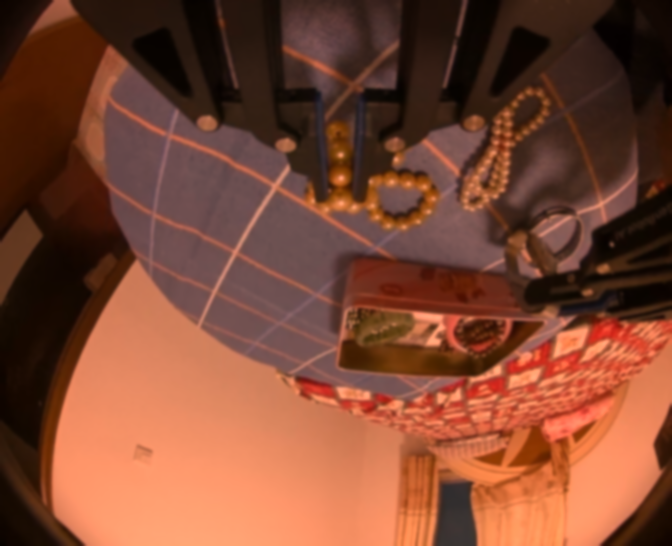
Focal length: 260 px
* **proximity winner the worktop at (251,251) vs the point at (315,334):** The worktop at (251,251)
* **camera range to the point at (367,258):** 22 centimeters
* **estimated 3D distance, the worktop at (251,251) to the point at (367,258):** 11 centimeters
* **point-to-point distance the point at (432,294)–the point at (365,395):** 44 centimeters
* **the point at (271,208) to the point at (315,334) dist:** 20 centimeters
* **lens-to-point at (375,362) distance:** 31 centimeters
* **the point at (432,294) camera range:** 20 centimeters
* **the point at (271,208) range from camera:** 19 centimeters
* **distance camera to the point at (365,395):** 53 centimeters
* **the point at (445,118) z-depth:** 6 centimeters
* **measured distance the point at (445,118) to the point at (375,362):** 30 centimeters
